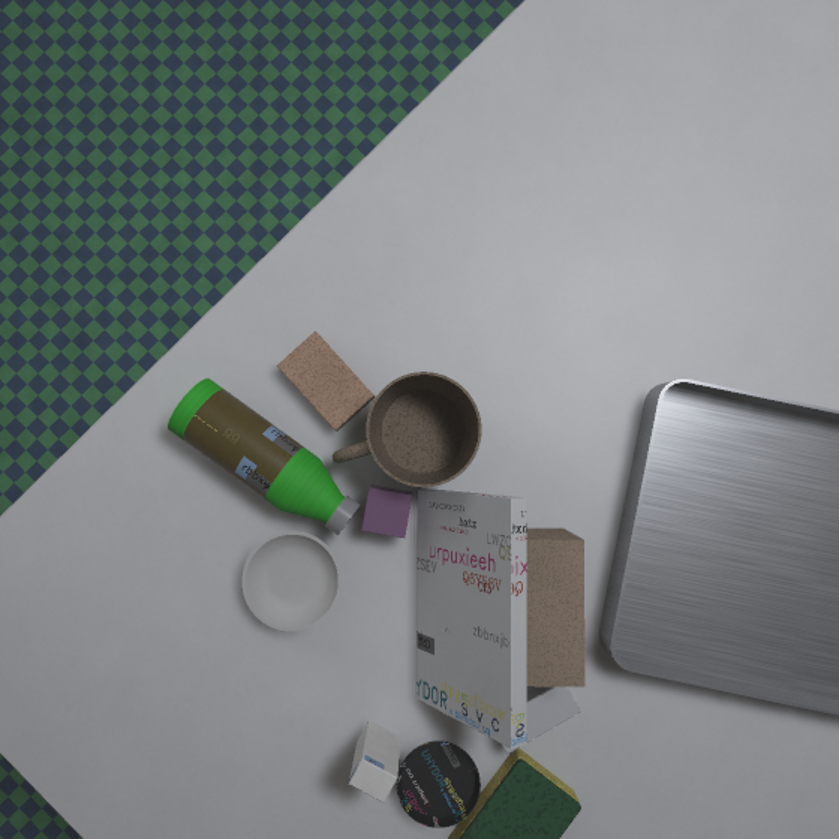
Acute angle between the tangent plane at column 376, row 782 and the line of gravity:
90 deg
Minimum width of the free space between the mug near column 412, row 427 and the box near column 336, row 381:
0.010 m
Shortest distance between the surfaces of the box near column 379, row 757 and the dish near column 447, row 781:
0.009 m
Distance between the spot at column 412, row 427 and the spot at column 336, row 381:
0.074 m
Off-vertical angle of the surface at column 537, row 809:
90 deg
